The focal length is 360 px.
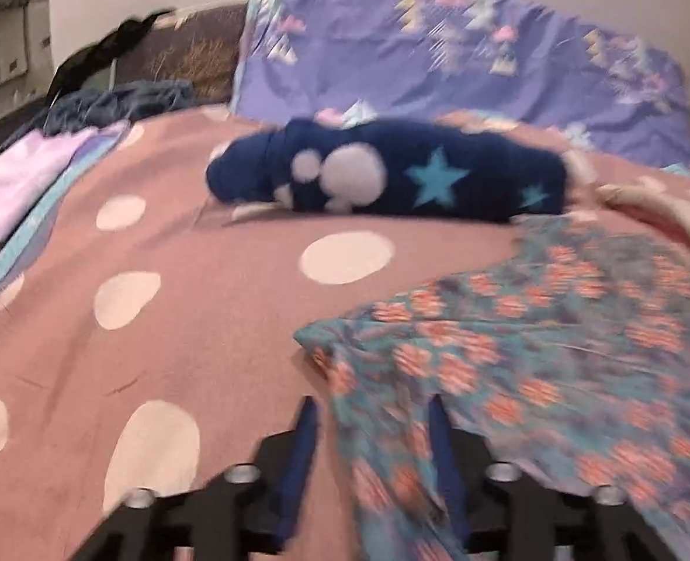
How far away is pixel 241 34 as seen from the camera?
79.7 centimetres

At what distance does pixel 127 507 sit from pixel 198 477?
0.09 meters

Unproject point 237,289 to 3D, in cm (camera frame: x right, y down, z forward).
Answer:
(-7.8, 0.6, 25.4)

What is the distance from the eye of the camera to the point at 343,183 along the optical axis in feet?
1.07

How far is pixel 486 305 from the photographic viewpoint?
0.21m

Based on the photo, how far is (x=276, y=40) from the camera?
0.80 metres

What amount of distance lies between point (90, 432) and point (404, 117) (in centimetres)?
87.6

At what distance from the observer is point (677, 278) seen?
22.1 centimetres

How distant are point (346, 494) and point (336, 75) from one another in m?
0.93

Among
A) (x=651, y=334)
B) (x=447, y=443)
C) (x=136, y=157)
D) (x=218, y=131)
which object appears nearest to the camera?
(x=447, y=443)

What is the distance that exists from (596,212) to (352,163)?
13.41 inches

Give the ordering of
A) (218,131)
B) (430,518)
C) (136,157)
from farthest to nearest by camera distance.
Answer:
(218,131), (136,157), (430,518)

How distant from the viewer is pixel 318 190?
339 mm

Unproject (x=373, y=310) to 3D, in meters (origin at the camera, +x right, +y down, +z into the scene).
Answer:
(0.016, 0.017, 0.207)

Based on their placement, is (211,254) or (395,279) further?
(211,254)

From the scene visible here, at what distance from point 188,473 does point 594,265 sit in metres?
0.30

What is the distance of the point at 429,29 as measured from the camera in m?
0.77

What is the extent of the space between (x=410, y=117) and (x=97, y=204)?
71.8cm

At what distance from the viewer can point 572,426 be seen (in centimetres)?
14.0

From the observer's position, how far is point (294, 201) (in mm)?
357

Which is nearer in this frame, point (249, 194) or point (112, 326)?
point (112, 326)

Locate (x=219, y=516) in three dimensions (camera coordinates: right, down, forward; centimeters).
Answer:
(-2.7, 4.8, 6.0)

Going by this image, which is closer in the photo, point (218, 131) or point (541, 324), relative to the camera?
point (541, 324)
